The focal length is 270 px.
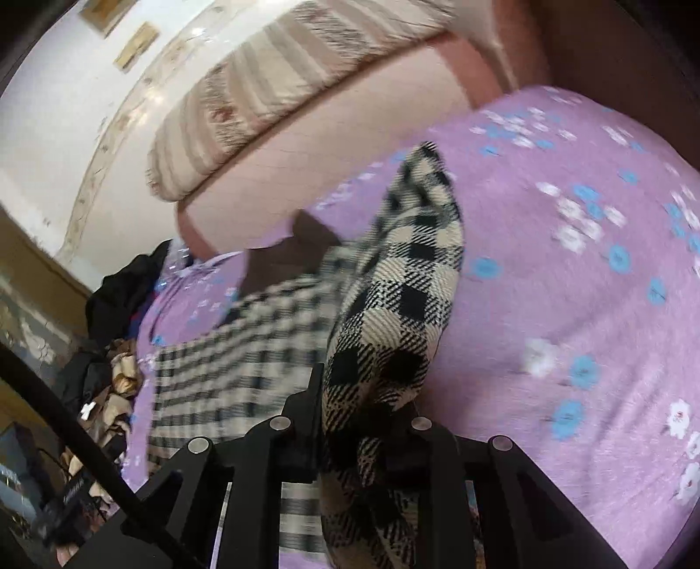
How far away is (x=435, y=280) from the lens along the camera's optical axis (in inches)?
3.36

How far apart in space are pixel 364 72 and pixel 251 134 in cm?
23.1

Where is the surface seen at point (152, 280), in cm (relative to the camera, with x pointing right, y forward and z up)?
(-62.5, 70.5, 7.0)

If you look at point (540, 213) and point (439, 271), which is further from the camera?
point (540, 213)

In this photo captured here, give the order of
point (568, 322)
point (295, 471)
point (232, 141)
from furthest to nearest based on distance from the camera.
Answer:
1. point (232, 141)
2. point (568, 322)
3. point (295, 471)

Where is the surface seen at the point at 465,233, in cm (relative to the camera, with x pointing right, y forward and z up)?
(11.2, 22.8, 6.4)

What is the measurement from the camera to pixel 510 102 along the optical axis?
310 mm

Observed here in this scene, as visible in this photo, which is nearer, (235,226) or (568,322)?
(568,322)

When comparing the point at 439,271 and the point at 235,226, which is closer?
the point at 439,271

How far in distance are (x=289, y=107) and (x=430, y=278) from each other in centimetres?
45.4

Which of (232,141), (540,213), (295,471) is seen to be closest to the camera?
(295,471)

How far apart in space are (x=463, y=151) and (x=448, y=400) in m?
0.315

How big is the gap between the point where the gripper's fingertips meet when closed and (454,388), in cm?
8.3

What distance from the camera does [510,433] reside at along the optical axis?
0.410 ft

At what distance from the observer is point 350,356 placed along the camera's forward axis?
0.268 feet

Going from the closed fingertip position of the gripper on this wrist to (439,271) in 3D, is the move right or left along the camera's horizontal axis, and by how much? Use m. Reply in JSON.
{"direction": "right", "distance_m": 0.030}

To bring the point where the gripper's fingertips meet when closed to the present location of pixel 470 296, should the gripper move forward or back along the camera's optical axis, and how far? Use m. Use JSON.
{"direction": "forward", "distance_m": 0.065}

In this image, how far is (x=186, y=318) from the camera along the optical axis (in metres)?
0.513

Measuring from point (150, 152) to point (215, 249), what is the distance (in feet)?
1.063

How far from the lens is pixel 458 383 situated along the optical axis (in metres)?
0.165

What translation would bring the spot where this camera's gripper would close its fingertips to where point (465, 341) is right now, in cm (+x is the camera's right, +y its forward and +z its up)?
(8.4, 4.9, 0.8)

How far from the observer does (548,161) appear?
20.5cm

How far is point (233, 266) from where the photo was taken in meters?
0.516

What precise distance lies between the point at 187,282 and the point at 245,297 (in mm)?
369

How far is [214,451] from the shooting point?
64 millimetres

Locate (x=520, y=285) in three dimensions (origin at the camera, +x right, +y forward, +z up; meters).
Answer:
(0.131, 0.171, 0.012)

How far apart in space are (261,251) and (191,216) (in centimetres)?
29.4
